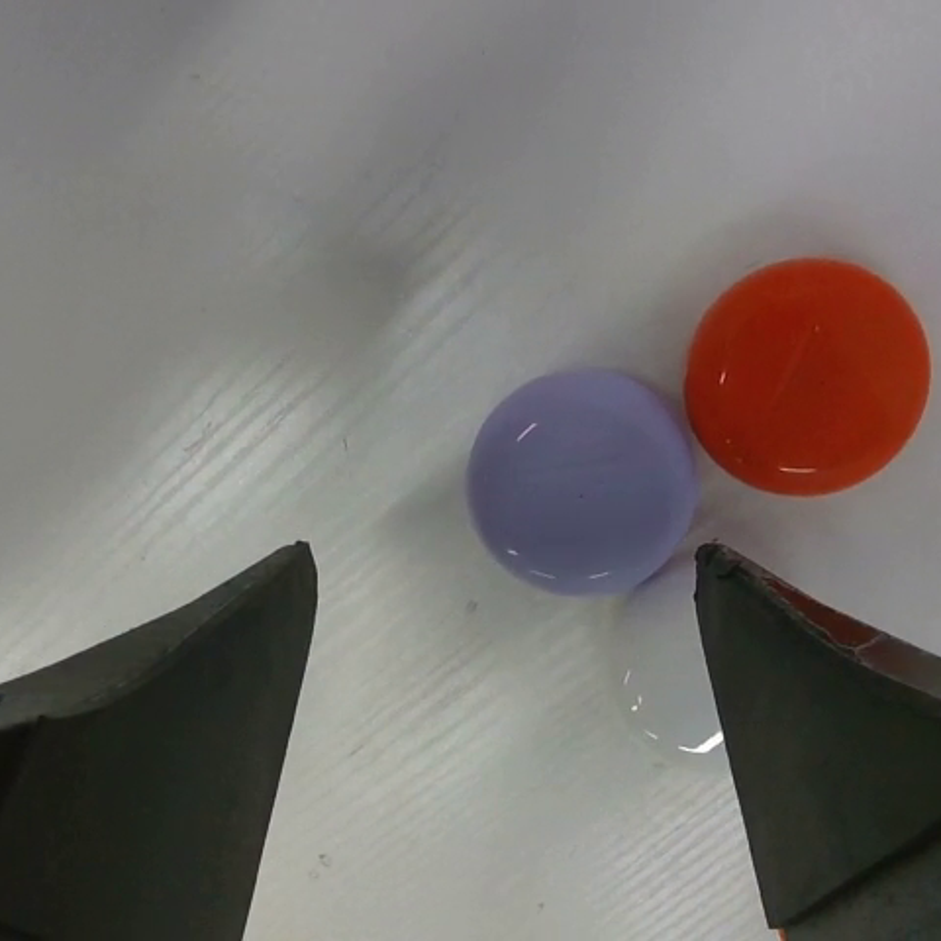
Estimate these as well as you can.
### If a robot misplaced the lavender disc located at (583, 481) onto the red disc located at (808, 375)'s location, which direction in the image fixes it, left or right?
left

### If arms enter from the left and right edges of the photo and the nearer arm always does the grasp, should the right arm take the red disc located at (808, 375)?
yes

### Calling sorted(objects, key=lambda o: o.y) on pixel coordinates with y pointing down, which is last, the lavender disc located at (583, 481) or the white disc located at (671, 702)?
the white disc

